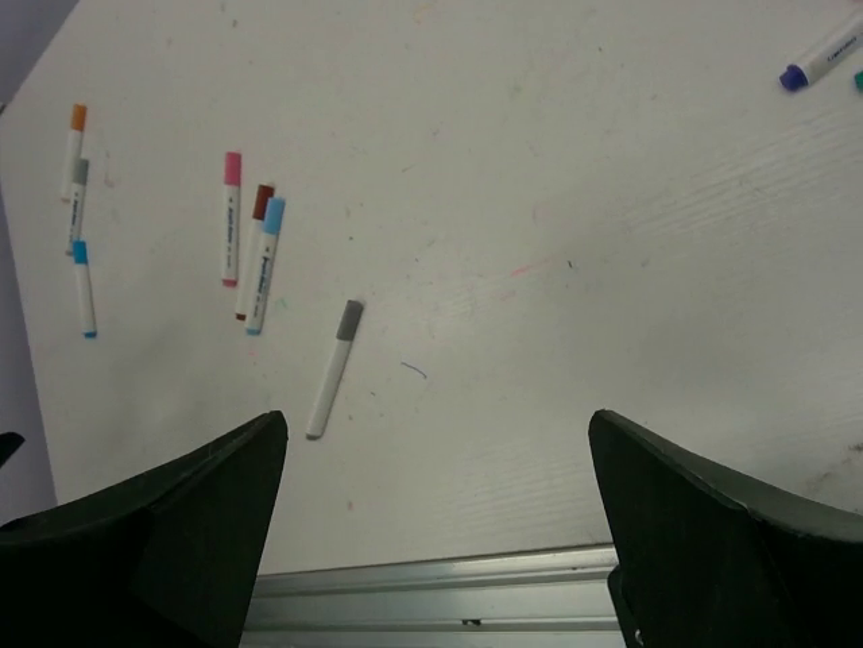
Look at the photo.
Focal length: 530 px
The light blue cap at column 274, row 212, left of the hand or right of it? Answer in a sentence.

To center on the light blue cap at column 274, row 212, the arm must translate left.

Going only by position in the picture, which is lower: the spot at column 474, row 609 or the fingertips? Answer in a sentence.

The spot at column 474, row 609 is lower in the picture.

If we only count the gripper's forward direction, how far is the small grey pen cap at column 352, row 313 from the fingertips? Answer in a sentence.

The approach-axis offset between the TCP and the small grey pen cap at column 352, row 313 is 18.8 cm.

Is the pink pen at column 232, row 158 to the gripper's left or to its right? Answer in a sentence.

To bring the tool in line with the pink pen at column 232, row 158, nudge it left.

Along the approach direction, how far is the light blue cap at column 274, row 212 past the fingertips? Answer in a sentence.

Depth-wise, along the approach, the light blue cap at column 274, row 212 lies in front of the fingers by 28.5 cm.

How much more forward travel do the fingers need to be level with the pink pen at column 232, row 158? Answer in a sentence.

Looking down the gripper's axis, the fingertips are behind the pink pen at column 232, row 158 by 34.5 cm.

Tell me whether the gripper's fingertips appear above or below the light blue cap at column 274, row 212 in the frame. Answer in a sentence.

In the frame, the gripper's fingertips are below the light blue cap at column 274, row 212.

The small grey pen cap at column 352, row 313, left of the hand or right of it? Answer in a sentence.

From the hand's current position, the small grey pen cap at column 352, row 313 is to the left.

